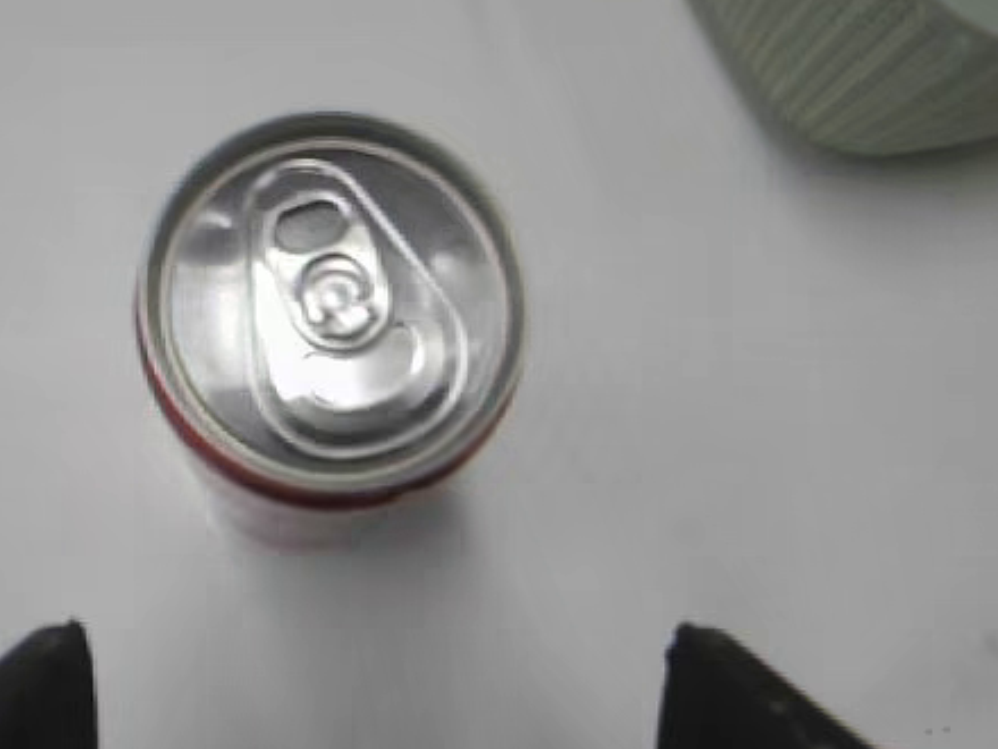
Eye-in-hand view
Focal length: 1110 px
Query: please estimate depth for the cola at (332,316)
Use mm. A rough figure will do.
Result: 176 millimetres
Query: What lateral offset separates the cola at (332,316) from the gripper's fingertips in mm? A rough figure will do.
Result: Left by 6 millimetres
Query: Say whether the basket at (897,28) is left of the gripper.
Result: No
